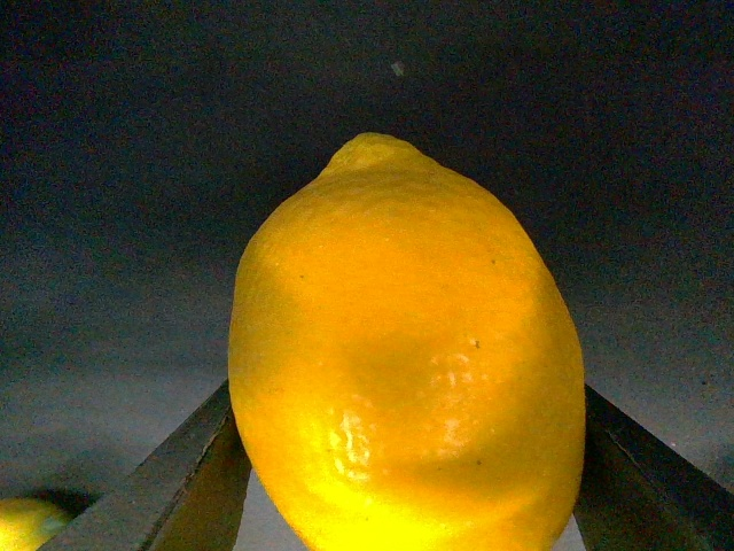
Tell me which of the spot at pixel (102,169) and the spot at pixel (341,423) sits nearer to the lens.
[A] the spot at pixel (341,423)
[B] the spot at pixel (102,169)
A

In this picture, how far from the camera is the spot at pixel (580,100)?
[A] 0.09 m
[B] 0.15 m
B

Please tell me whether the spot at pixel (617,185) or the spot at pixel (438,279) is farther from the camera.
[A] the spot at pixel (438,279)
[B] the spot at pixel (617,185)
B

